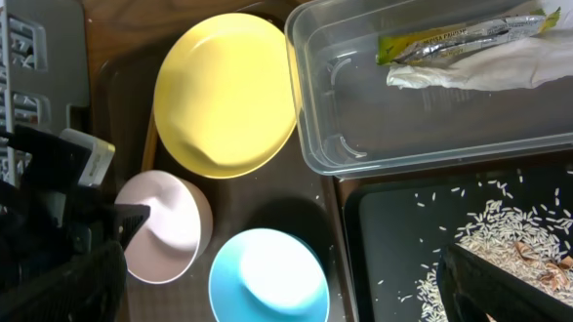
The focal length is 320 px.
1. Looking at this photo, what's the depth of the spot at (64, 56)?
about 16.2in
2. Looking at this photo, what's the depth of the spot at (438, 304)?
about 11.5in
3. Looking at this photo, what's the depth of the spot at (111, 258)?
about 3.5in
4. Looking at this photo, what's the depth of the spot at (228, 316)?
about 12.5in
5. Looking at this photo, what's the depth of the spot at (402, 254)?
about 12.0in
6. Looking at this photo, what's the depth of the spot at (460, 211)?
about 11.5in
